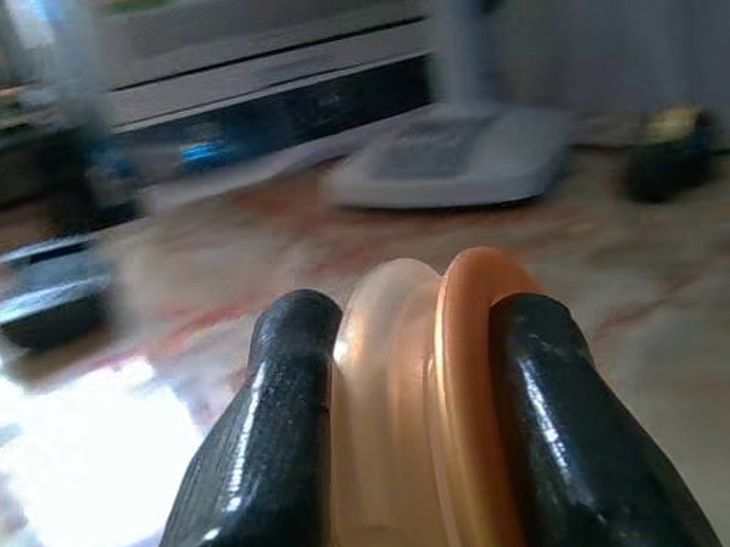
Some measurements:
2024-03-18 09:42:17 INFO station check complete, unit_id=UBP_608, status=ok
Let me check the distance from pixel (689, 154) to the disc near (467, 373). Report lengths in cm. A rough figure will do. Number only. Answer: 47
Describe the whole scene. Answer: In the foreground, two shiny black fingers pinch a translucent round piece and an orange one pressed together. Below them is a marbled surface with reddish streaks and a bright glare at the lower left. The blurred background includes a pale base with a grey panel, a dark object with a yellowish top at the right, and other dark items at the left.
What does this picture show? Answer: Two black gripper fingers hold a pale translucent round piece and an orange one side by side above a marbled surface, with blurry objects behind.
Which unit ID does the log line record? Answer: The log line records the unit ID UBP_608.
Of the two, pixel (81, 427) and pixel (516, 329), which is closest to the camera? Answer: pixel (516, 329)
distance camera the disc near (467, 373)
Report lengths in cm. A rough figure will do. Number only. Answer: 8
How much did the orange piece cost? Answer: Can't tell from the photo.
